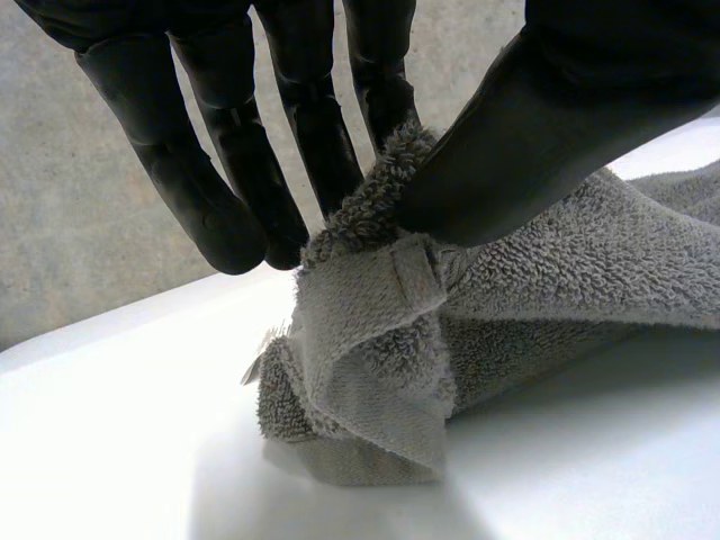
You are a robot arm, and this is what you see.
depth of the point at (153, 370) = 376 mm.
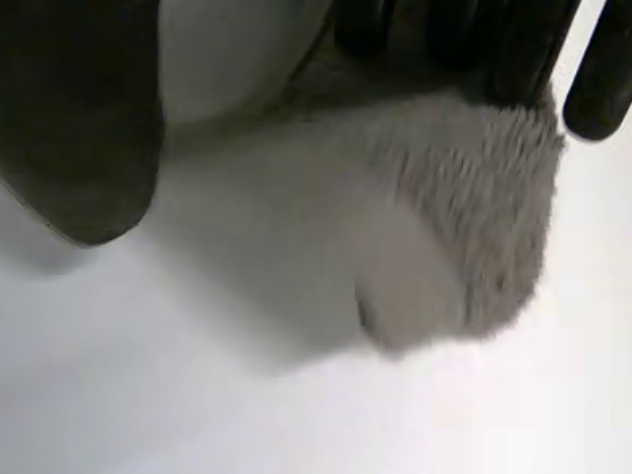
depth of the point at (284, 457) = 157 mm.
